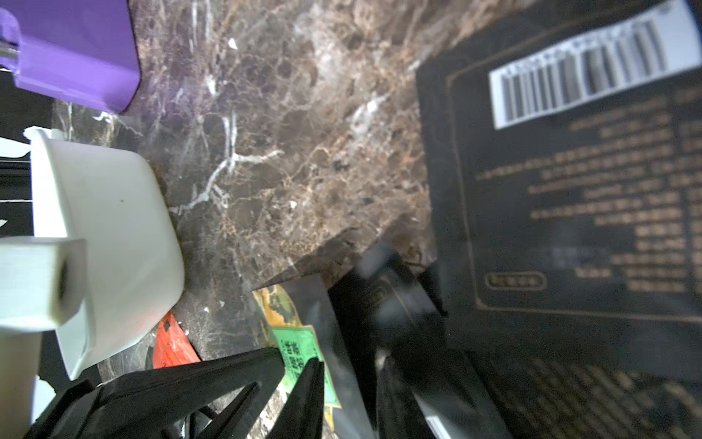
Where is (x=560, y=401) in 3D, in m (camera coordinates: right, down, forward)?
(0.065, 0.050, 0.074)

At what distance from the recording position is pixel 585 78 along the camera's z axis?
6.3cm

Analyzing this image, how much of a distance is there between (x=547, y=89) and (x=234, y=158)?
155 mm

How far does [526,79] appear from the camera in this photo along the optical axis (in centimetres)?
7.0

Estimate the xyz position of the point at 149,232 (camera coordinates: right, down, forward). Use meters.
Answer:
(-0.157, 0.005, 0.195)

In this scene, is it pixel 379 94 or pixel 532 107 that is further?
pixel 379 94

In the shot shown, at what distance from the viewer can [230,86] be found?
149 mm

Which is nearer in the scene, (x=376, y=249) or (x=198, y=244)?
(x=376, y=249)

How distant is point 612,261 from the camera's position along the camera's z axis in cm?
6.4

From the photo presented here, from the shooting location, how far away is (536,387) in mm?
78

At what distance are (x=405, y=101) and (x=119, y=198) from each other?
220 millimetres

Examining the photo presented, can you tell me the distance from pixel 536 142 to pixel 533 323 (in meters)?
0.05

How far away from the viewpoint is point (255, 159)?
14.5cm

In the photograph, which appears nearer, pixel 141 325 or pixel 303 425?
pixel 303 425

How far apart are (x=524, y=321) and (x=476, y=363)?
2.2cm

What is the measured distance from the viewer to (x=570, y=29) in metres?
0.06

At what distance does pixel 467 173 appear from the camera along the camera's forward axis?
3.23 inches

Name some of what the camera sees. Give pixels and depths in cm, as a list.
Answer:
- black barcode tea bag [570,190]: 6.7 cm
